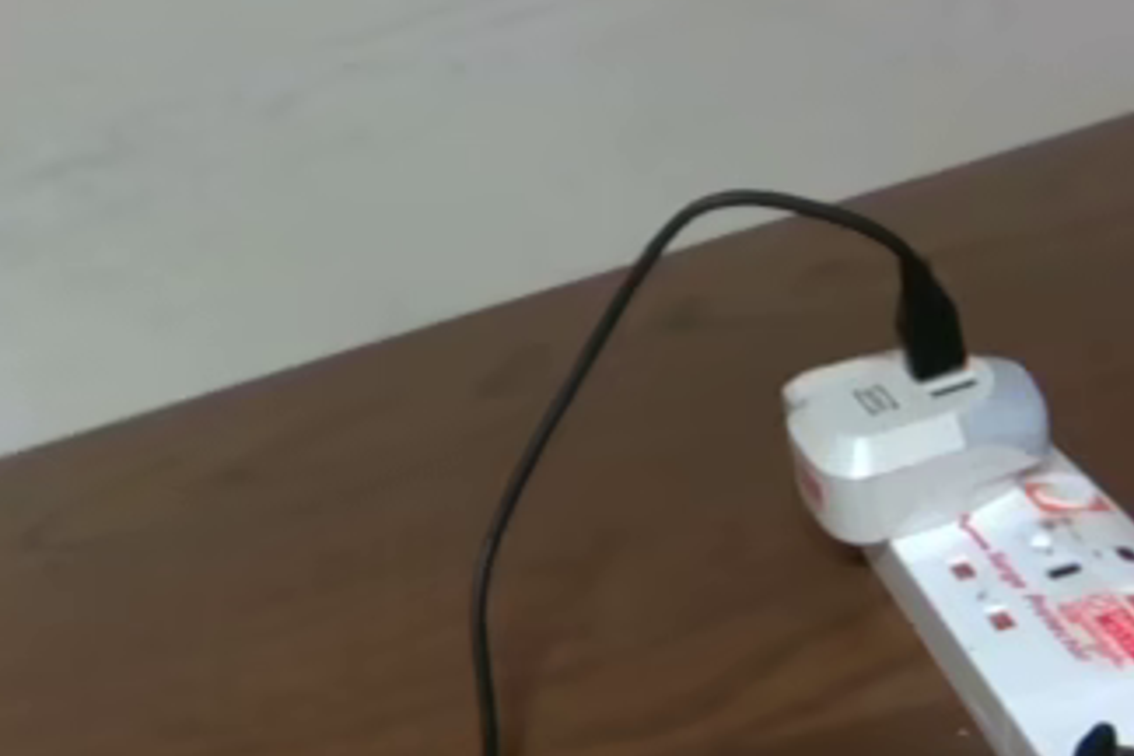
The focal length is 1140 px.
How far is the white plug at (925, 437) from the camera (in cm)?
31.2
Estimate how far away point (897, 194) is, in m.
0.581
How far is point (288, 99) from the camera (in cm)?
55.9
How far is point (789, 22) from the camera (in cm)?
55.0
